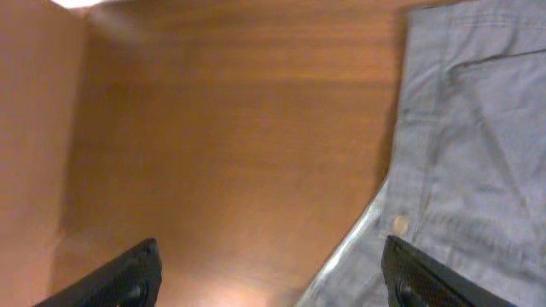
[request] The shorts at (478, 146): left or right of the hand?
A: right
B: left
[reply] A
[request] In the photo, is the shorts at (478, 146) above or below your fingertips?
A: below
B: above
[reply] B
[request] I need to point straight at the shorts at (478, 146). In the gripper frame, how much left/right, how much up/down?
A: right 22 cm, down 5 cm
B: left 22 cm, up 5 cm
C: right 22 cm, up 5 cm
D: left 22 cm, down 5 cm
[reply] A
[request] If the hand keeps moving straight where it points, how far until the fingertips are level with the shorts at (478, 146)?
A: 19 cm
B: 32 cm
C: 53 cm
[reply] A
